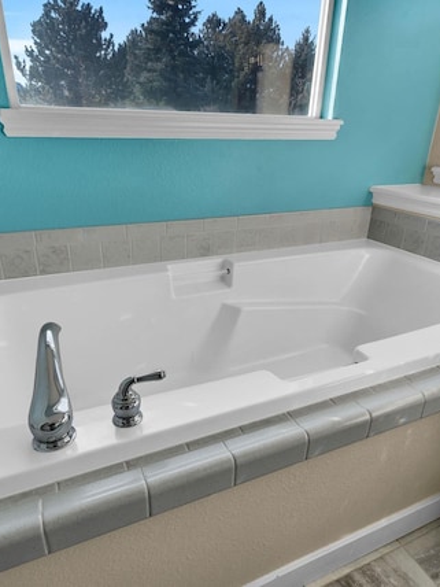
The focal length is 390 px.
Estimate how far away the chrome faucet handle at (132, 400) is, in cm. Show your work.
Edges: (151, 372), (119, 428)
Real size ≈ 11.5 cm
Size in pixels = sqrt((151 - 119)^2 + (428 - 372)^2) = 64 px
Depth = focal length * real size / size in pixels = 390 * 11.5 / 64 = 70.1 cm
